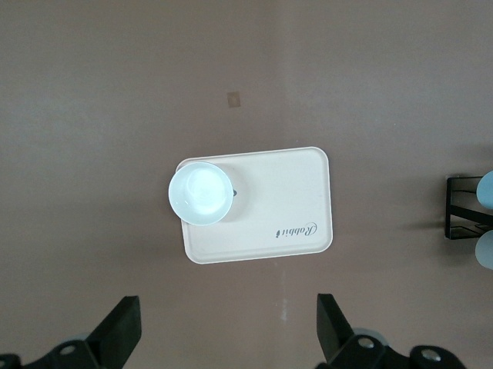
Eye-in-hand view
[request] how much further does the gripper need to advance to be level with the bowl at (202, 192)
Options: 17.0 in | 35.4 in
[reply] 17.0 in
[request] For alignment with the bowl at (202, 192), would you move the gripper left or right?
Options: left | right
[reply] left
